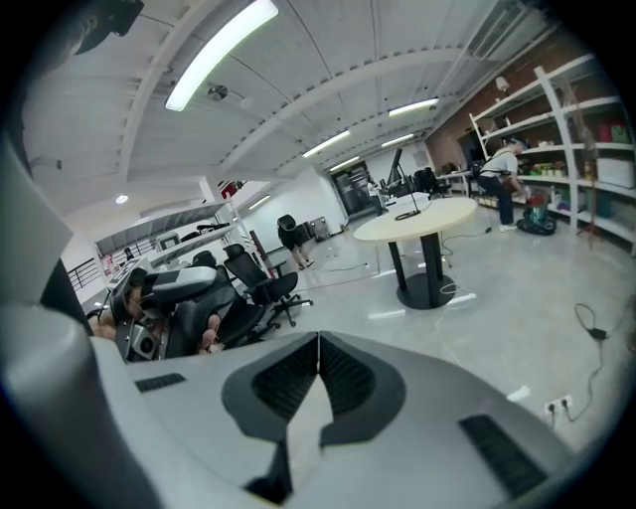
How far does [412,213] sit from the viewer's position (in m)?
0.995

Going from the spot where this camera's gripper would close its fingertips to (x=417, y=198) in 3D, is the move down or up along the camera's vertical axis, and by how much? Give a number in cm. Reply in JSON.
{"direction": "up", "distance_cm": 79.1}

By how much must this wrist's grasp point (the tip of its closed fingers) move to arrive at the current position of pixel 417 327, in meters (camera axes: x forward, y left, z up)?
(0.808, -0.711, -0.464)

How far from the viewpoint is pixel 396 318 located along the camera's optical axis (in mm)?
1090

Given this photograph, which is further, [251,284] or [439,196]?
[439,196]

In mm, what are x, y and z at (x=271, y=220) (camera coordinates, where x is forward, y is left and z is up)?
(5706, 1961, 1445)

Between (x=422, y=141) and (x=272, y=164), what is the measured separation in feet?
18.613

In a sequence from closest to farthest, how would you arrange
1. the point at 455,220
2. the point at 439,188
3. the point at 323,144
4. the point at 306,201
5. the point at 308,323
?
the point at 455,220, the point at 308,323, the point at 323,144, the point at 439,188, the point at 306,201

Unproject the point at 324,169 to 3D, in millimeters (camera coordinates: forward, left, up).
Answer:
(5217, -134, 3313)

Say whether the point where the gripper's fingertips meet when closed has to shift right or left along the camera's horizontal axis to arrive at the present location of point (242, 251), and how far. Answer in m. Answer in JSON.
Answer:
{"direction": "left", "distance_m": 0.966}

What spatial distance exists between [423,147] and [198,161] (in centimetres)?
703.8

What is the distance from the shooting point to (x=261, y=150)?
105.96 inches

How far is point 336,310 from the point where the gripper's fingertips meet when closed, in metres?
1.535

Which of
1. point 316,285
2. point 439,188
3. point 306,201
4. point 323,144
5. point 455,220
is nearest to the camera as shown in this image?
point 455,220

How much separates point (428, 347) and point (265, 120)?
131.39 inches

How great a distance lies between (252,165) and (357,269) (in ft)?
11.181

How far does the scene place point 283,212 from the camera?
5.462 meters

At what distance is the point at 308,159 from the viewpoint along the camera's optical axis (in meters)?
4.141

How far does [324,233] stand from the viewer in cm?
543.0

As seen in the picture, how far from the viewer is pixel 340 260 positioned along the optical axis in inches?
113.34

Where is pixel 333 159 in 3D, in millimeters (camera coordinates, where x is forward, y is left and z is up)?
(4962, -461, 3593)

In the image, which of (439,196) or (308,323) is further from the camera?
(439,196)

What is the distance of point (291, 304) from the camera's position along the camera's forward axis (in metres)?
1.773

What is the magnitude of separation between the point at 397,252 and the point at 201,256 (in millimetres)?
2238

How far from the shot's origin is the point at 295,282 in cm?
170.9

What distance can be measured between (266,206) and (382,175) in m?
4.616

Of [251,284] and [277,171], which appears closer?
[251,284]
